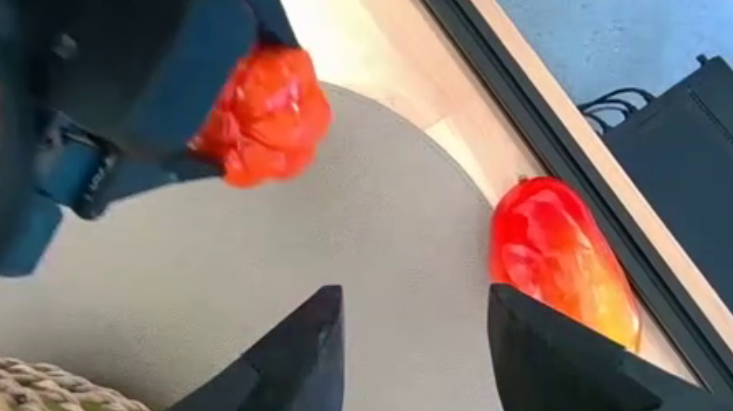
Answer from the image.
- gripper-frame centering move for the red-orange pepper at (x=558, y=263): 8.5 centimetres to the right / 5.8 centimetres down
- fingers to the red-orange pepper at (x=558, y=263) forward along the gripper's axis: 14.4 centimetres
